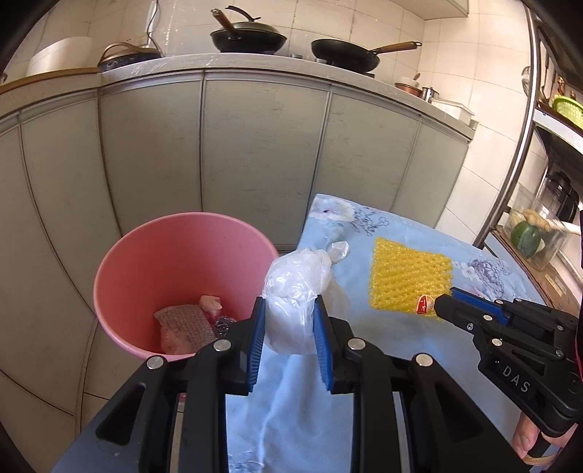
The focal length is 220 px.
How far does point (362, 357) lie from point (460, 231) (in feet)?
3.90

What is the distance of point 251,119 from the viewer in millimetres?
610

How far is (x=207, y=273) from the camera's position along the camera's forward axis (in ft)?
1.18

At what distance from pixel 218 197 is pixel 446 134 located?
100.1 centimetres

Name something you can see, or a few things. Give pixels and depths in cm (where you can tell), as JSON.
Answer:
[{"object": "round pink plastic bucket", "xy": [146, 262], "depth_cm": 27.7}, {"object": "white plastic bag", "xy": [297, 298], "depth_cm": 11.5}, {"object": "clear box", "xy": [536, 233]}]

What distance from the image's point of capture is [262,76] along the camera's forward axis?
523mm

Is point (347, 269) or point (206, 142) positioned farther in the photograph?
point (206, 142)

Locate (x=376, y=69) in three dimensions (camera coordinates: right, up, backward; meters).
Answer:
(0.517, 1.069, -0.955)

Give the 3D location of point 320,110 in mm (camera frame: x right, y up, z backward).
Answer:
(98, 443, -622)

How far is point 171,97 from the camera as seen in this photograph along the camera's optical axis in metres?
0.50

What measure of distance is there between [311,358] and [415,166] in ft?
3.05

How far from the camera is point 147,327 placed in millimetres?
281

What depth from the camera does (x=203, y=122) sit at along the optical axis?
0.58 m

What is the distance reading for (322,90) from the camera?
57.9 cm

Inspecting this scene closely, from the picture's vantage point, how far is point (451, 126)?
0.68m

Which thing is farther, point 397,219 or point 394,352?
point 397,219

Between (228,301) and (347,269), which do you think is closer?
(347,269)

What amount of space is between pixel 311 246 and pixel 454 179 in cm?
105.6
